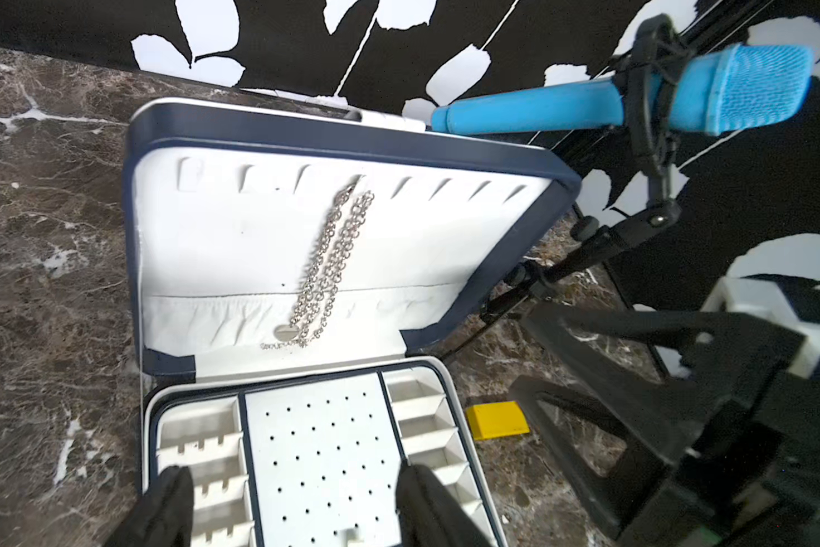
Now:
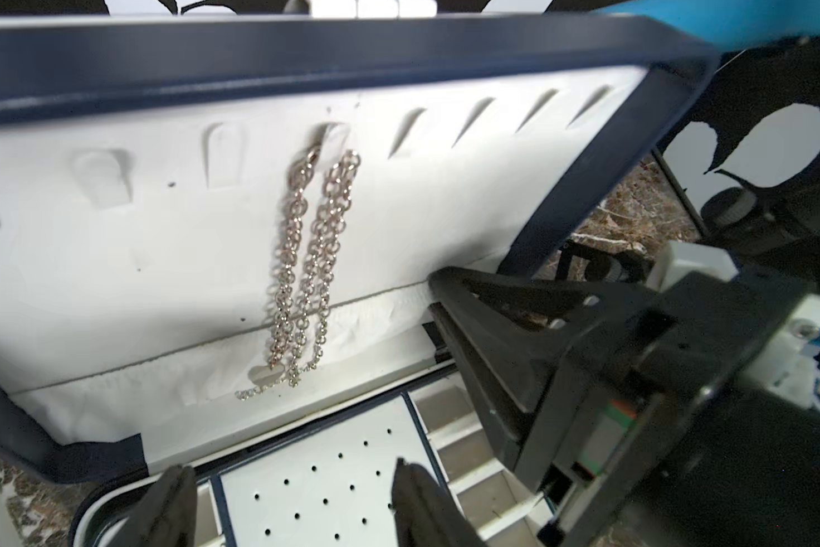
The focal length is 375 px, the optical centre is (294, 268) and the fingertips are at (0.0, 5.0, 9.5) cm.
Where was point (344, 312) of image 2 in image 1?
[346, 296]
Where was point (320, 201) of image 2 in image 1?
[348, 215]
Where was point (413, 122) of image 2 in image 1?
[404, 182]
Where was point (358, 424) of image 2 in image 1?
[343, 384]
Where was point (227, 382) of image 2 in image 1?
[259, 331]
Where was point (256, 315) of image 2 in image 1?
[291, 284]
